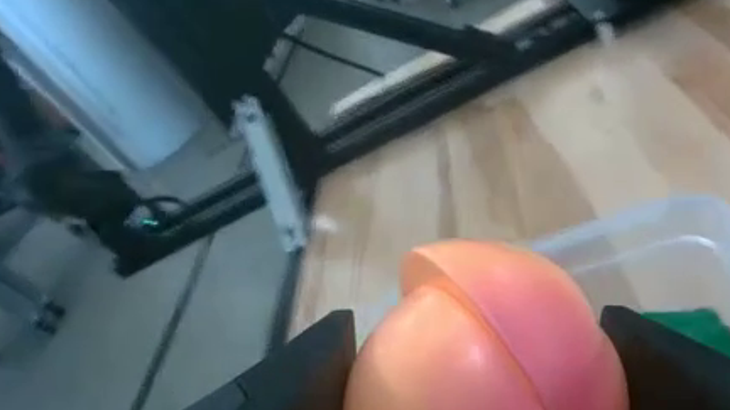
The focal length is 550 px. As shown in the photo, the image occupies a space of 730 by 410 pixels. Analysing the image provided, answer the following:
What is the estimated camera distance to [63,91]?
12.581 feet

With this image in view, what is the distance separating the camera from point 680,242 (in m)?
0.208

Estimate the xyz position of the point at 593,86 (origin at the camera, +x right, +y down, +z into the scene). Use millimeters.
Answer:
(185, -95, 431)

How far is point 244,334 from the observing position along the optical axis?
445 millimetres

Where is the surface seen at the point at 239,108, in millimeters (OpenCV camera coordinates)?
(-117, -90, 541)

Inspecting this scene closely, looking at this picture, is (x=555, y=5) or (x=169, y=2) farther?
(x=555, y=5)

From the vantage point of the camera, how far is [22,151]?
0.591m

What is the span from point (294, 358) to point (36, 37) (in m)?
4.266

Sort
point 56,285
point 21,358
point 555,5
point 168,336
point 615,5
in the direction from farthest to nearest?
point 56,285
point 21,358
point 168,336
point 555,5
point 615,5

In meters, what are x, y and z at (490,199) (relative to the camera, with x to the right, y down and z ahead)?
(0.093, -0.003, 0.396)

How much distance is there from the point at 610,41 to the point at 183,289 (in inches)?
94.15

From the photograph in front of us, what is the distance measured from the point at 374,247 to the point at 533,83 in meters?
0.210

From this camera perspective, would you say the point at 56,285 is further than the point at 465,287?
Yes

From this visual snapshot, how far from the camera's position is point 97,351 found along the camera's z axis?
2.563 metres

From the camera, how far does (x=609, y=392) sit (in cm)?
7.6

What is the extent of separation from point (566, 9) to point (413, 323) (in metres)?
0.517

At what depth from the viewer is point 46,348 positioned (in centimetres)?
292.2

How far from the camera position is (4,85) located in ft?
1.909

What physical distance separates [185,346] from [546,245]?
2.112 m

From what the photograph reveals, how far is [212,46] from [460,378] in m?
0.495

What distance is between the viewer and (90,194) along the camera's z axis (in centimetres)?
61.5

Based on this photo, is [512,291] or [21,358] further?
[21,358]

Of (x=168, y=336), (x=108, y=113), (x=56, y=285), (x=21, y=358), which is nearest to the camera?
(x=168, y=336)
